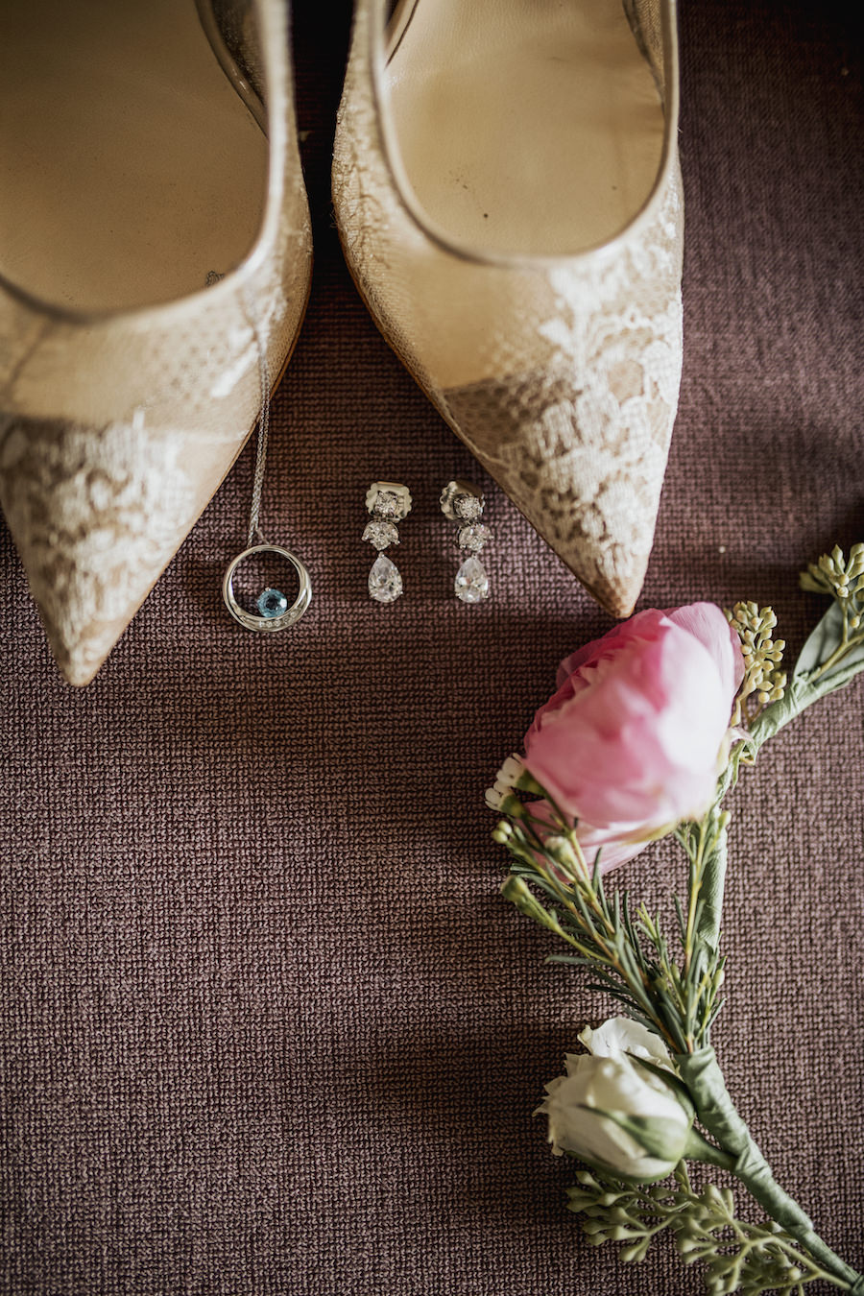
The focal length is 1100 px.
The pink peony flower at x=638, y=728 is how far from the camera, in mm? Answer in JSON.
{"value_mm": 204}
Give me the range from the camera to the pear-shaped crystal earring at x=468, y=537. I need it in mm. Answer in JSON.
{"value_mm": 261}
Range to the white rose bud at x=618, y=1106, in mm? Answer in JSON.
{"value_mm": 217}
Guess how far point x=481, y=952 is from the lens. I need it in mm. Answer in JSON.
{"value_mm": 262}
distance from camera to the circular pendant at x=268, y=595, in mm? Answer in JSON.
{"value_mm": 259}
